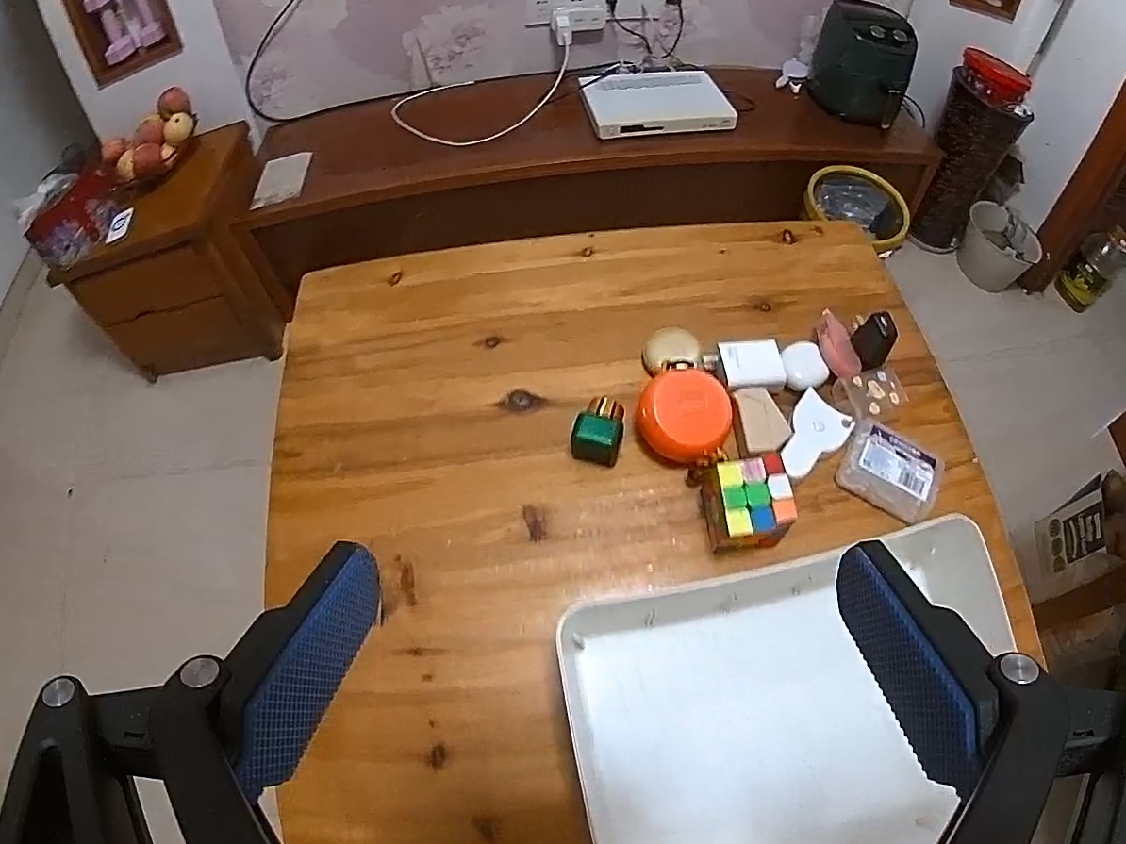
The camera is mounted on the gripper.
Query: I'm curious how wide the orange round lid is. Round it. Spell it out.
Result: seven centimetres
Query: Please compute the straight-line distance between the colour cube seen at (750, 497) and the white tray seen at (754, 786). Round it. Spell it out.
Result: twenty-two centimetres
Query: What distance is the orange round lid from the camera at? Round it. Spell it out.
Result: forty-five centimetres
Query: Let me know the depth of the colour cube seen at (750, 497). Round it. Spell it out.
Result: forty centimetres
